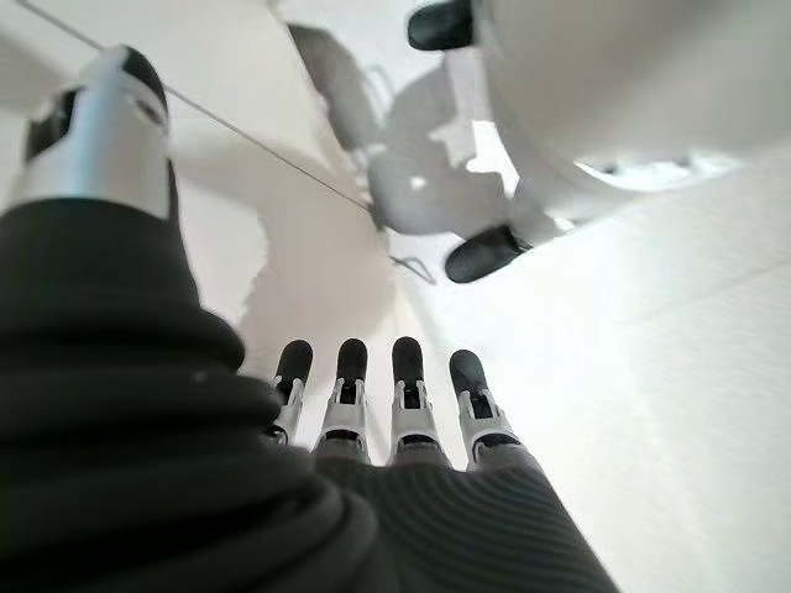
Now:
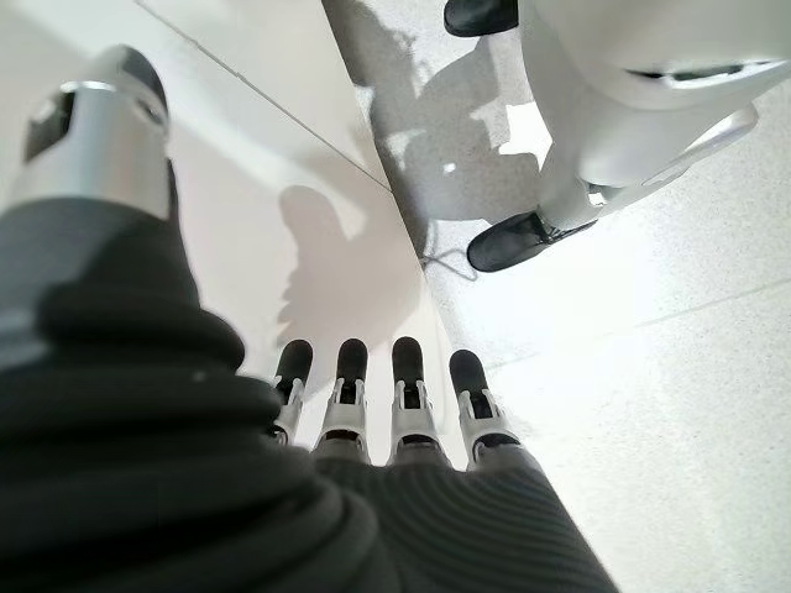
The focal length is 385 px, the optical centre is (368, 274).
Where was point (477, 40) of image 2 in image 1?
[442, 55]
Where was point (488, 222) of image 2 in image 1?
[458, 235]
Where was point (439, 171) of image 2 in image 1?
[410, 186]
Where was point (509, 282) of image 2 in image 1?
[483, 291]
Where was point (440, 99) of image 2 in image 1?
[407, 114]
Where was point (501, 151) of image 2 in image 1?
[469, 167]
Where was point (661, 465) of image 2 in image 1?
[637, 461]
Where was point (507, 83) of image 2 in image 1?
[473, 100]
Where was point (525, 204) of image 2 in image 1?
[495, 217]
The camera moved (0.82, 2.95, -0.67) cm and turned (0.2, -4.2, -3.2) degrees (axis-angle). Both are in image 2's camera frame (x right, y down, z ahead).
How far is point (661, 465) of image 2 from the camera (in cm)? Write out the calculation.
Same point in image 1: (637, 461)
Lens distortion: too large to triangulate
Depth by eye ≈ 53.0 cm
